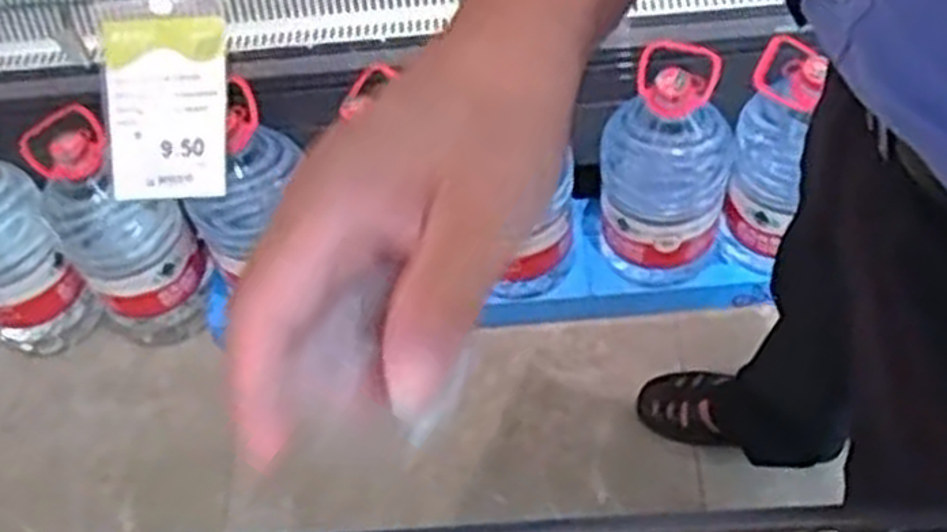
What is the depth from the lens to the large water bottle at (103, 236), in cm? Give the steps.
Edges: (41, 119), (188, 324)
Actual span across the view ≈ 32.6 cm
Span in the image = sqrt((188 - 41)^2 + (324 - 119)^2) = 252 px
Focal length ≈ 1050 px
Depth = focal length * actual span / span in the image = 1050 * 32.6 / 252 = 135.8 cm
